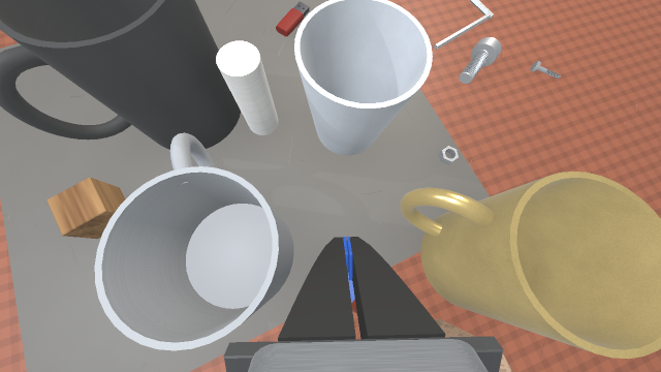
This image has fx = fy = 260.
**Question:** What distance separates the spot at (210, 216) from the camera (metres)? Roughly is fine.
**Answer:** I'd say 0.20 m.

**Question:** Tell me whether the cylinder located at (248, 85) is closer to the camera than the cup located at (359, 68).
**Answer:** Yep

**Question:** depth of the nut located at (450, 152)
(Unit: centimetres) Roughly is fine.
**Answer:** It's 22 cm away.

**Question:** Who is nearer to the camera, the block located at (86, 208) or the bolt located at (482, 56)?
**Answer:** That's the block.

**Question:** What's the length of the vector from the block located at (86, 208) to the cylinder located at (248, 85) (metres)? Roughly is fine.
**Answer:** Roughly 0.14 m in a straight line.

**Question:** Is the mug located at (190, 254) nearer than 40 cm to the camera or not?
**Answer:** Yep

